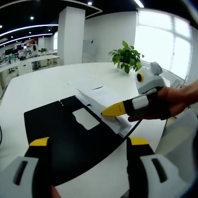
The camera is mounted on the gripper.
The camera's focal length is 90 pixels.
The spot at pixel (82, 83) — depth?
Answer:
23.1 in.
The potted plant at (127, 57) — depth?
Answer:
32.8 in.
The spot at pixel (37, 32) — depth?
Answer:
148.0 in.
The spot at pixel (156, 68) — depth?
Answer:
6.8 in.
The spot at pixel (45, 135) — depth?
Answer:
8.7 in.
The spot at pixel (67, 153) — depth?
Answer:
7.6 in.
